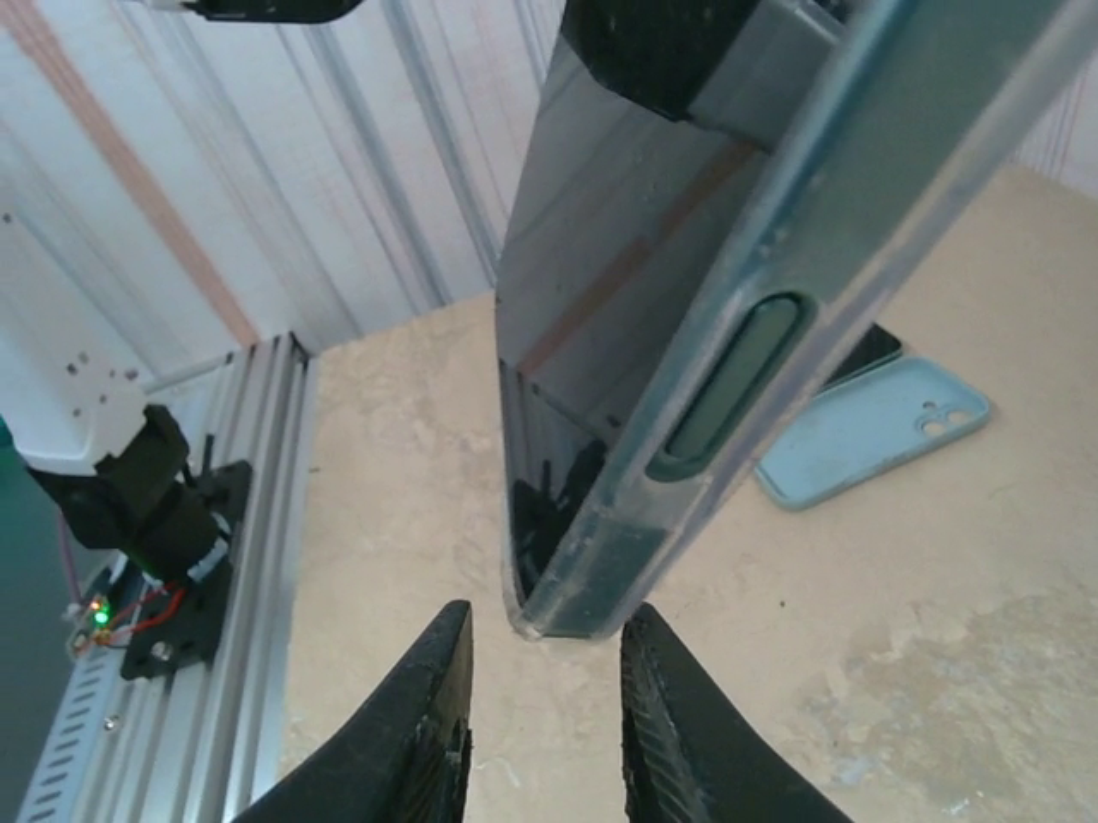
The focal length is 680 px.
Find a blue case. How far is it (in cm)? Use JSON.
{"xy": [898, 412], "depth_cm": 45.0}
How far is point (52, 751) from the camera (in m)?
0.451
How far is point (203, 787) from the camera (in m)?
0.402
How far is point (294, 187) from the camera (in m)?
0.690
